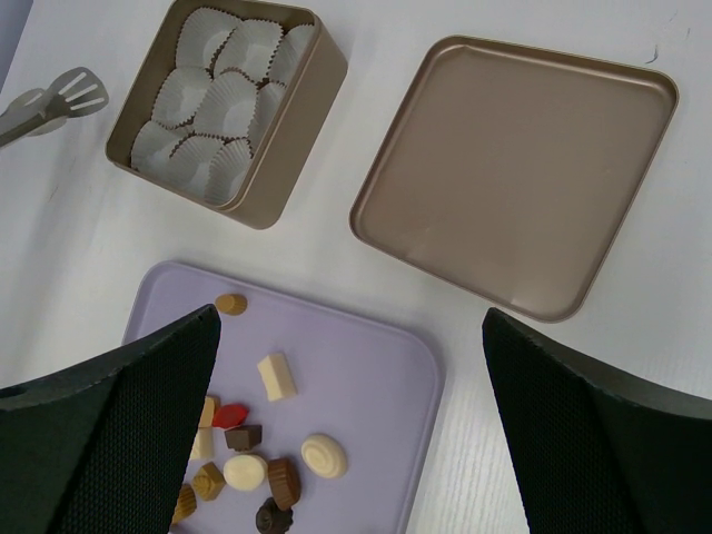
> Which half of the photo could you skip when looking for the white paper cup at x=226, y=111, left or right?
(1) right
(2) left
(1)
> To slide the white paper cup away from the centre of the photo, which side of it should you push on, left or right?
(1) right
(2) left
(1)
